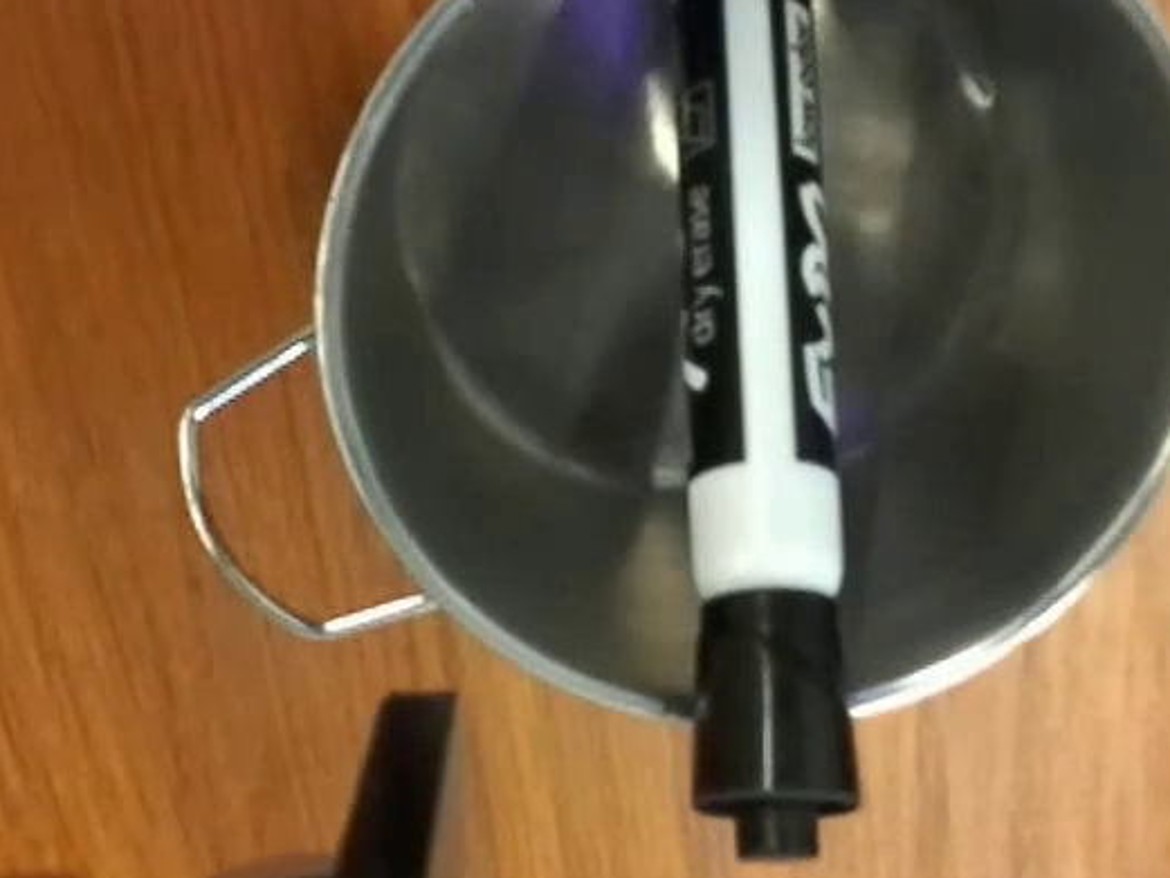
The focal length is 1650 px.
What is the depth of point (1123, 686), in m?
0.275
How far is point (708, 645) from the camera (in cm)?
18.0
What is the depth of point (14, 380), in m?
0.244
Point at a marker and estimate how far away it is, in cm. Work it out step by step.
Pixel: (762, 526)
Edges: (682, 370), (830, 365)
Span in the image = sqrt((830 - 682)**2 + (370 - 365)**2) = 148 px
Actual span ~ 1.7 cm
Distance = focal length * actual span / span in the image = 1650 * 1.7 / 148 = 19.0 cm
